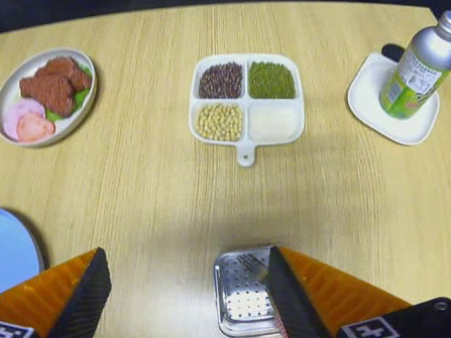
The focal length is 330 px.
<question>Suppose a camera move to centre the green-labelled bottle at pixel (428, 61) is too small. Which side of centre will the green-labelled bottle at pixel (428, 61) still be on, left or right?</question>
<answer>right</answer>
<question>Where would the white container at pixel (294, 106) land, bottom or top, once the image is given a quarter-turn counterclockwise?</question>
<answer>top</answer>
